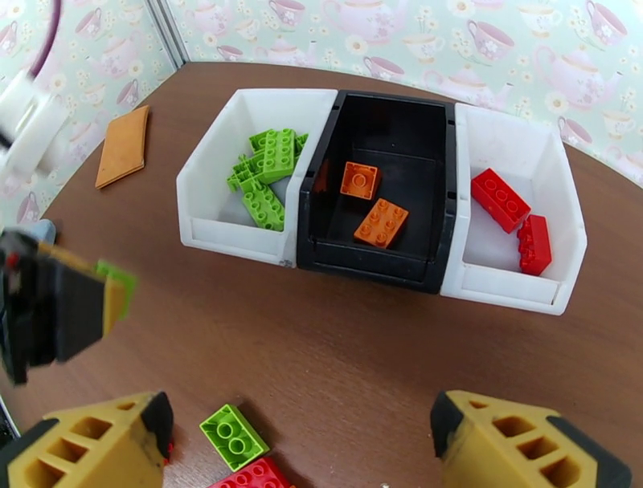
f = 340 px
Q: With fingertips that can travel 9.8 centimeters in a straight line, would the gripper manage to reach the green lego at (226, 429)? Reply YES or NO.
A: NO
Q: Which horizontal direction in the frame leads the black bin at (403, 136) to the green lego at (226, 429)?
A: Left
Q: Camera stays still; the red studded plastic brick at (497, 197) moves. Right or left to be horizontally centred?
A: Left
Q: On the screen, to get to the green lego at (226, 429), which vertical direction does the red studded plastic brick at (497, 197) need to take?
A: Down
